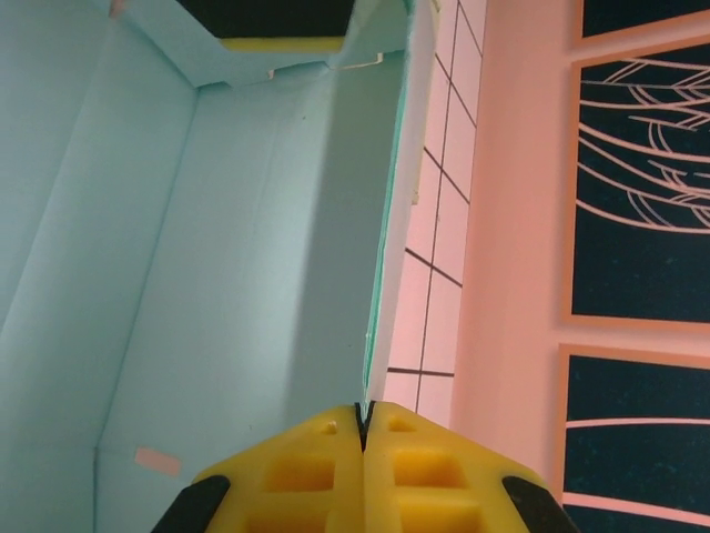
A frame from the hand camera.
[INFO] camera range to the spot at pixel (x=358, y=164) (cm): 18
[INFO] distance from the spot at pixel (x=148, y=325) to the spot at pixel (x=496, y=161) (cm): 48
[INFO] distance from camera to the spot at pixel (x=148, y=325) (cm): 20
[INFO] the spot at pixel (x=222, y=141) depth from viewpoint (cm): 21
